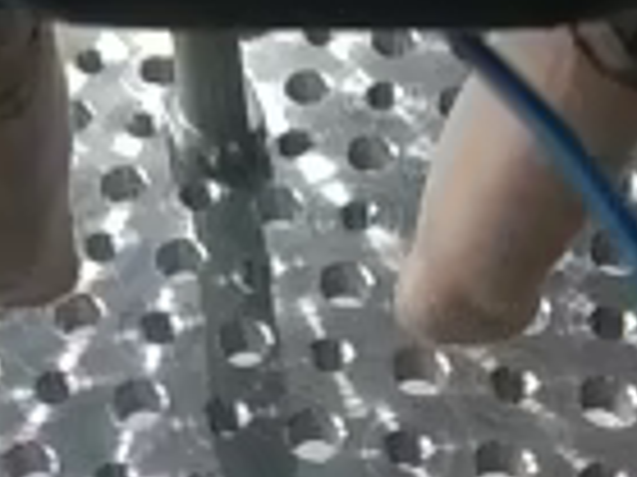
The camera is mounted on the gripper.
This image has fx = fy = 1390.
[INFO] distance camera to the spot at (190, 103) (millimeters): 242
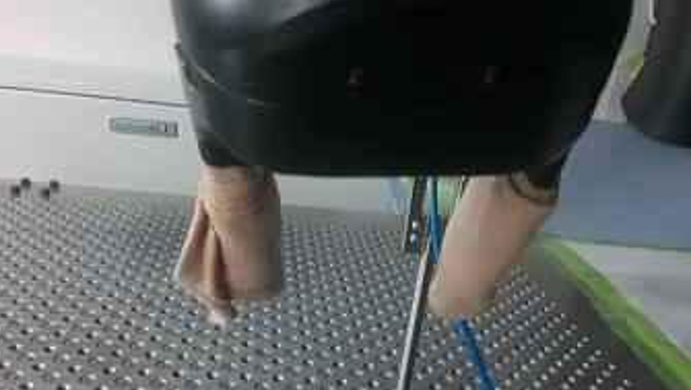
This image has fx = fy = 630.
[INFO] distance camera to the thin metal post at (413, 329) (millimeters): 340
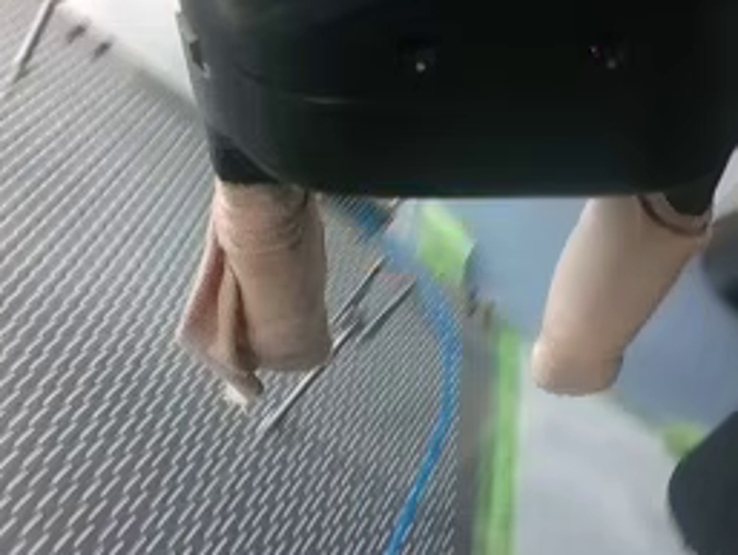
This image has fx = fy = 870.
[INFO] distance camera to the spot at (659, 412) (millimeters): 1155
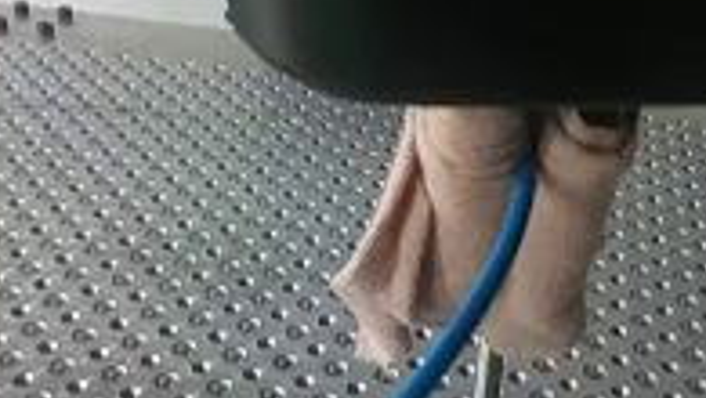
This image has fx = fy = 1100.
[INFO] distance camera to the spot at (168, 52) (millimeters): 685
